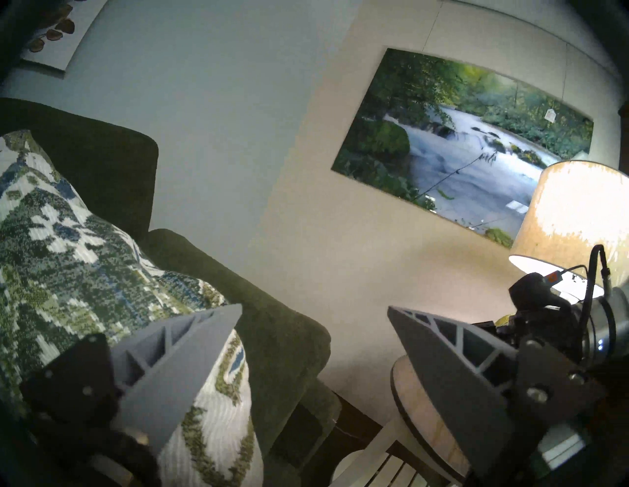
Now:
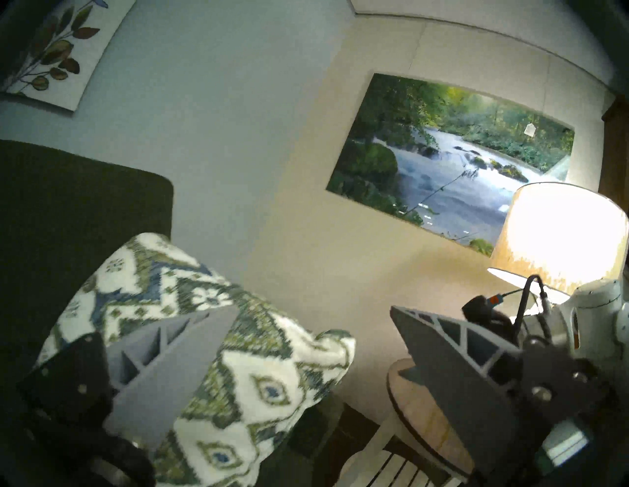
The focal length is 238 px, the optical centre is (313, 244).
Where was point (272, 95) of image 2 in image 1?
[278, 64]
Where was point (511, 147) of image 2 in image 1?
[531, 132]
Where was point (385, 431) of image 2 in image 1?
[389, 433]
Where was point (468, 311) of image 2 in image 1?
[518, 292]
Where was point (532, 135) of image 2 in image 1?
[552, 120]
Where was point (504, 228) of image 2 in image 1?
[531, 210]
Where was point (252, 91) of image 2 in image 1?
[256, 58]
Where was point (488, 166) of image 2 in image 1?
[507, 150]
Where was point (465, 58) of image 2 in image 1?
[483, 39]
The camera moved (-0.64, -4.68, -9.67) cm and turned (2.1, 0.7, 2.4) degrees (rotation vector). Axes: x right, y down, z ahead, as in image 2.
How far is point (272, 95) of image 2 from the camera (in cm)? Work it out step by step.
In image 1: (278, 64)
Lens distortion: too large to triangulate
Depth ≈ 122.2 cm
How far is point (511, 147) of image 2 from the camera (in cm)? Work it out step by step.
In image 1: (531, 132)
Lens distortion: too large to triangulate
Depth ≈ 106.3 cm
